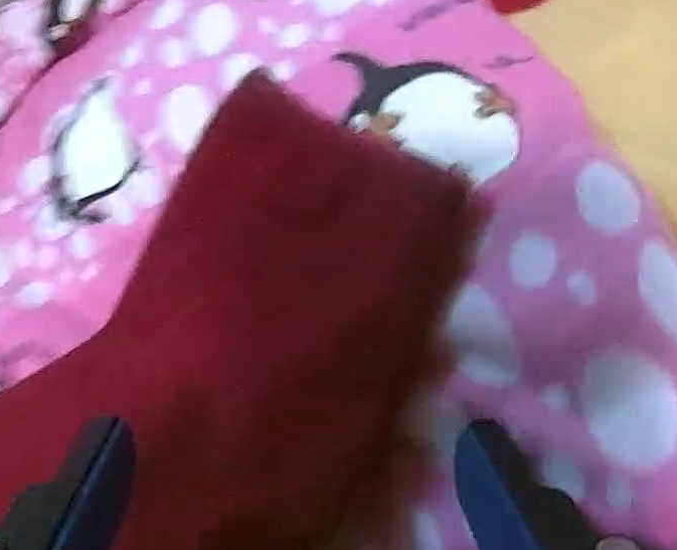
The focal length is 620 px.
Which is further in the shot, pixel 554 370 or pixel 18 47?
pixel 18 47

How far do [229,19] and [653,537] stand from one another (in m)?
0.168

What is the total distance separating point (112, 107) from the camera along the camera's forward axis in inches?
7.25

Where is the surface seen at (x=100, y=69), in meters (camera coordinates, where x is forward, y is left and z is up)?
(0.190, 0.080, 0.070)

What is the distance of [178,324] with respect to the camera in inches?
5.75

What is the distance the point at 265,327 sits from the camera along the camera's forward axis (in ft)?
0.439

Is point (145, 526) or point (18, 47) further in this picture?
point (18, 47)

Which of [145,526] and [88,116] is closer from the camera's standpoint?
[145,526]

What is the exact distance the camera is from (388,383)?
0.399 ft

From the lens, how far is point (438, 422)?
11.7 cm

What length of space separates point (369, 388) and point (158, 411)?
5.0 cm

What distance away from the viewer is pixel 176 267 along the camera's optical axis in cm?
15.3

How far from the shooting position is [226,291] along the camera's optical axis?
142 millimetres

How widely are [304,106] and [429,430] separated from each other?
0.268ft

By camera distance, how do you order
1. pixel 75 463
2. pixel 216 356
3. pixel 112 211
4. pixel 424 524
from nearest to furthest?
pixel 75 463 < pixel 424 524 < pixel 216 356 < pixel 112 211

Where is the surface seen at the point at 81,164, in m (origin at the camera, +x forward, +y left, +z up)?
(0.188, 0.084, 0.037)

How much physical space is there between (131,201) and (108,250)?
0.055ft

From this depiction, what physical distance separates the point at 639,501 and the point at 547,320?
0.036 metres

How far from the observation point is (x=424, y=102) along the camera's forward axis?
0.131 meters

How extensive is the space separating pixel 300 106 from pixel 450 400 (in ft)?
0.258

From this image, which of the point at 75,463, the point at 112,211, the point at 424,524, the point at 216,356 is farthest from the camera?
the point at 112,211

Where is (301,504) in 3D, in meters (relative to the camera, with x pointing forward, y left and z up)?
(0.119, 0.007, -0.047)

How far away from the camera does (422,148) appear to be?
0.128 m
